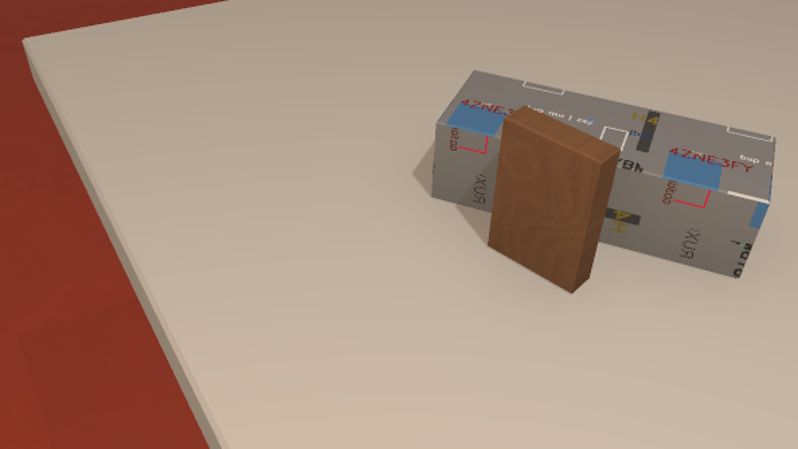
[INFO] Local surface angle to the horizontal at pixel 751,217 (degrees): 90
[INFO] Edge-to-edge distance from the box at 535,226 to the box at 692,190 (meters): 0.011
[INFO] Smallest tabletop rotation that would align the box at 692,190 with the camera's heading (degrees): 69
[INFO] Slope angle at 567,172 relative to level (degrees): 90
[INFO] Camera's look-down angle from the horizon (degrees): 39
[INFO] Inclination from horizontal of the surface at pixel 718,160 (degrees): 0
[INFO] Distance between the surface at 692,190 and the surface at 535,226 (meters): 0.065
